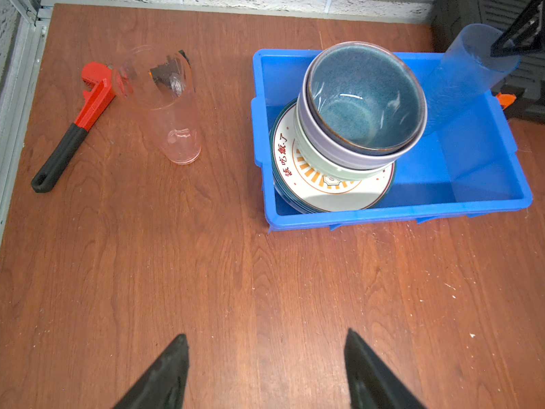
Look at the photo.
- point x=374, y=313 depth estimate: 14 inches
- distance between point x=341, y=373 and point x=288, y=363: 3 inches
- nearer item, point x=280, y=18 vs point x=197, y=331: point x=197, y=331
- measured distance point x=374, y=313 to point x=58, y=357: 17 inches
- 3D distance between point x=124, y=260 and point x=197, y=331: 6 inches
